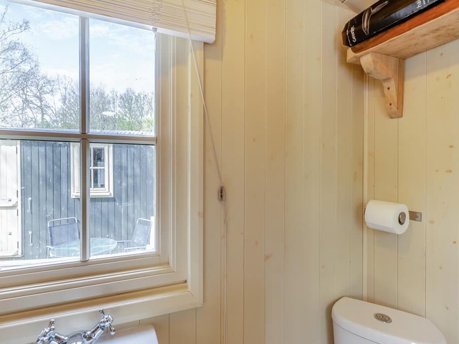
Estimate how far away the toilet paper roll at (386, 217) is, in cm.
86.2
